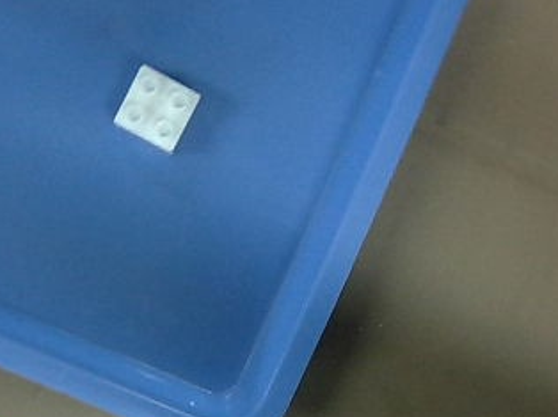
Prompt: Hey, can you tell me if the white block at (x=155, y=110) is narrower than 2 cm? (yes/no)
Response: No.

Prompt: which way should the white block at (x=155, y=110) move sideways to be horizontally centered in the image? one word please.
Response: right

